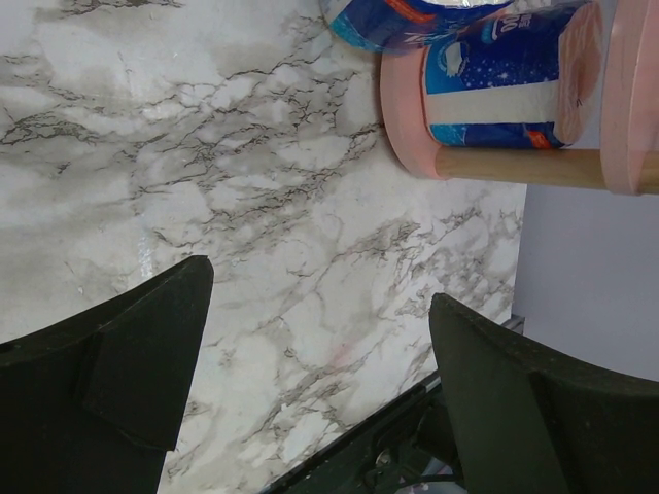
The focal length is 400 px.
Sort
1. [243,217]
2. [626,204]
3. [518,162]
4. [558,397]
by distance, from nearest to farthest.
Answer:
[558,397]
[243,217]
[518,162]
[626,204]

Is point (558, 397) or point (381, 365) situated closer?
point (558, 397)

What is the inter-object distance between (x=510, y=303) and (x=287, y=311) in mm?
494

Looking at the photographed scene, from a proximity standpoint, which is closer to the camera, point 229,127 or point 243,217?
point 229,127

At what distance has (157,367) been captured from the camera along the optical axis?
0.345 ft

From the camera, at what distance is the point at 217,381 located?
0.30 metres

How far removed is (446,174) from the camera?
39.9cm

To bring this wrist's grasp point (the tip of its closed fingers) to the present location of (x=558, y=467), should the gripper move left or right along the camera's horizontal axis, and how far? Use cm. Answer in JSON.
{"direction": "right", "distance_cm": 4.5}

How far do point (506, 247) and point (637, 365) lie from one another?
0.870 feet

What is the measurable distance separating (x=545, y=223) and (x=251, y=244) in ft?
1.78

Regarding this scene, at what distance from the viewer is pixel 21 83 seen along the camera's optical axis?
0.621 ft

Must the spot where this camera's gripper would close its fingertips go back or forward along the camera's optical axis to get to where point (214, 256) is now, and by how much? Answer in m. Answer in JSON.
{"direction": "forward", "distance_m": 0.130}

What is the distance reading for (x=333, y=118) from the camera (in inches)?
12.95

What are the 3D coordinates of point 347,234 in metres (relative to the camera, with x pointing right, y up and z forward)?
(0.014, 0.016, 0.369)

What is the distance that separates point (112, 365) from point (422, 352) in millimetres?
466

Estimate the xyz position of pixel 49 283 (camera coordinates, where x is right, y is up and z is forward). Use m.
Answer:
(-0.151, -0.017, 0.213)

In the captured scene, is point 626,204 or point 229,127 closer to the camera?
point 229,127

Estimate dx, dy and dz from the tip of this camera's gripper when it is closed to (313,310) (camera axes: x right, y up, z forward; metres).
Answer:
(-0.010, -0.033, 0.208)

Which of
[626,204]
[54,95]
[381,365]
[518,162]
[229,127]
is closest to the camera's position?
[54,95]

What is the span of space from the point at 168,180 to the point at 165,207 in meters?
0.02

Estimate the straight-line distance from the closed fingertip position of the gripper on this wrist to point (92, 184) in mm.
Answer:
153

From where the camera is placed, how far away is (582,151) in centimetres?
30.6

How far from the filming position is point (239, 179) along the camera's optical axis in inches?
11.05

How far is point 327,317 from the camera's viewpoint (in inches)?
14.67

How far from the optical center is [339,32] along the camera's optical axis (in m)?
0.30

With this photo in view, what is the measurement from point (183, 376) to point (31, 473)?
2.39 inches

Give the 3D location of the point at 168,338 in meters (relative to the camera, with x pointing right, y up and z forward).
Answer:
(-0.046, -0.024, 0.113)
